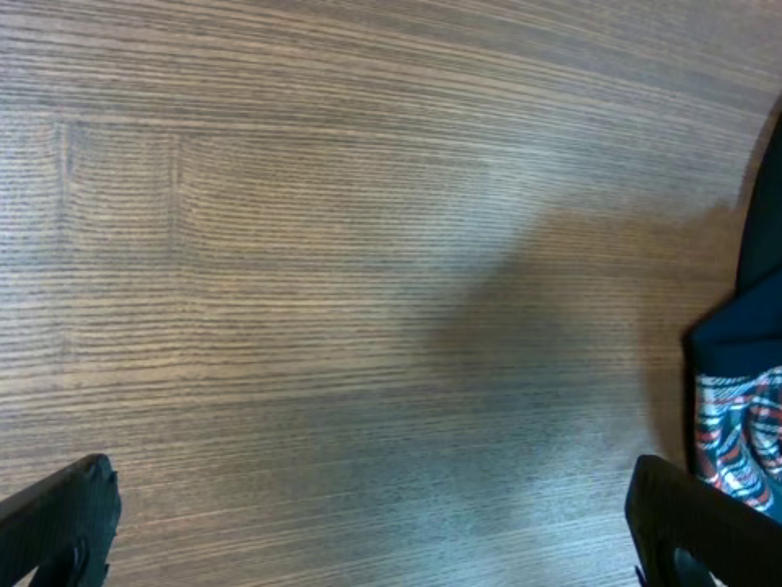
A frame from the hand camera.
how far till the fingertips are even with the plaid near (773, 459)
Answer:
16.5 centimetres.
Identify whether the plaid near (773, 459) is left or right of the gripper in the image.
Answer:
Right.
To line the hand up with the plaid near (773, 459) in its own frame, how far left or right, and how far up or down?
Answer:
Right: 23.5 centimetres and down: 15.1 centimetres.
